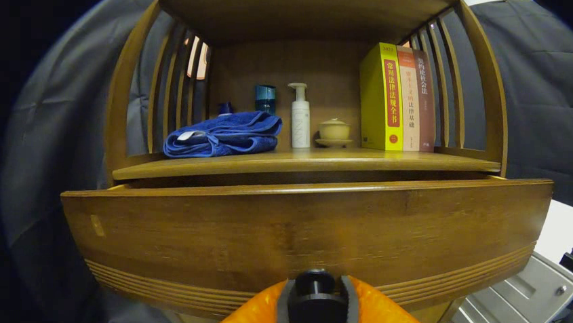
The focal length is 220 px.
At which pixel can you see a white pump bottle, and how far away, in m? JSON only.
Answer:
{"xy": [300, 115], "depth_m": 0.559}

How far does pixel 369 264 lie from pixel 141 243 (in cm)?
19.2

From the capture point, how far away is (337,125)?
1.674ft

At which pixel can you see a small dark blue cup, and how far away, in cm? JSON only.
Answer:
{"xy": [266, 99], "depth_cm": 55.1}

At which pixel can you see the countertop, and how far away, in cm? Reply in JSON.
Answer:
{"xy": [306, 161], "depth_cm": 23.9}

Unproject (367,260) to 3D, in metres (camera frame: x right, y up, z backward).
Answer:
(0.058, -0.082, -0.138)

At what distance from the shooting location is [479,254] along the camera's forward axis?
0.133 meters

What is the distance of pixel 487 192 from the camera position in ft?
0.426

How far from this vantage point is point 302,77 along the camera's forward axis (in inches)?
23.70

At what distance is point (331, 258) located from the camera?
0.456ft

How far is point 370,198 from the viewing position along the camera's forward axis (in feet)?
0.445

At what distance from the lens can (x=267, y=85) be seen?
55.6 centimetres

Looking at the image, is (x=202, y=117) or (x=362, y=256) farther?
(x=202, y=117)

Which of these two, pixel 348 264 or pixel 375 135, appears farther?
pixel 375 135

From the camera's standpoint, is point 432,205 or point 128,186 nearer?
point 432,205

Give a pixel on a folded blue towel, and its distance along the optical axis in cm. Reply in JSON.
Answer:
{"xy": [224, 134], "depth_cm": 33.2}

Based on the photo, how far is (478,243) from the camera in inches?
5.22

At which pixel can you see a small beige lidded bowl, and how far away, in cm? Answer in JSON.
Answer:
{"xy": [334, 131], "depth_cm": 51.5}

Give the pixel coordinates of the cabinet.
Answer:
(306, 2)

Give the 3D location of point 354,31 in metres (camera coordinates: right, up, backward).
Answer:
(0.170, 0.442, -0.513)

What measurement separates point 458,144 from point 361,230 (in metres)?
0.328

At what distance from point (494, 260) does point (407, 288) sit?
0.118 m

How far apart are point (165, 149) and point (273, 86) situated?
0.332m
